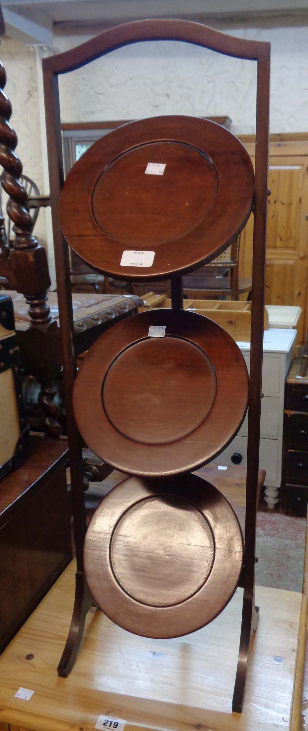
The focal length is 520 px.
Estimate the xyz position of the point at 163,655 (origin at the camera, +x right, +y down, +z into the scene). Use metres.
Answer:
(0.02, 0.64, 1.15)

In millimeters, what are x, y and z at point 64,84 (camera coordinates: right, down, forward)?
(-750, -2345, 4352)

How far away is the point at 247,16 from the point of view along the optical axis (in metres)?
3.98

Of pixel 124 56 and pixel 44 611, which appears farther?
pixel 124 56

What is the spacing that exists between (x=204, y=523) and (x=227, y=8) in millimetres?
4027

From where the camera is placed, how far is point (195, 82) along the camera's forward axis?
4121mm

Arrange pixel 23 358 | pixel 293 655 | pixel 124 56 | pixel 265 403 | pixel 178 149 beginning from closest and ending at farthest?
pixel 178 149 → pixel 293 655 → pixel 23 358 → pixel 265 403 → pixel 124 56

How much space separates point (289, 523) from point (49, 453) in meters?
1.41

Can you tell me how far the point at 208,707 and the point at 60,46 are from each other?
4822mm

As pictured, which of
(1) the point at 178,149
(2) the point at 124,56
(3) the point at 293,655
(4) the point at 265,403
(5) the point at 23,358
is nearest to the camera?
(1) the point at 178,149

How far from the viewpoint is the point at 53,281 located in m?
5.04

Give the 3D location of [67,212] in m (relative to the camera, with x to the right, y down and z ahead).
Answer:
(-0.15, -0.27, 0.91)

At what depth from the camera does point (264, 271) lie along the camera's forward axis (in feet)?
3.02

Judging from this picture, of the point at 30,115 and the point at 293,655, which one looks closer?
the point at 293,655

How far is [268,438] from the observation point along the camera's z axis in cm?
240

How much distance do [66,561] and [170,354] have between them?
2.60 feet

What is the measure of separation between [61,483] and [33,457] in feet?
0.37

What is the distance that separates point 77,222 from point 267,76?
393mm

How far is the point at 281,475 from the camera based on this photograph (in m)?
2.42

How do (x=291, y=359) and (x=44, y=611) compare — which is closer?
(x=44, y=611)

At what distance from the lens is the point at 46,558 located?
1350 millimetres

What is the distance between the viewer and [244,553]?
3.48 feet

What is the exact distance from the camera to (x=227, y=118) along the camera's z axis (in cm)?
375
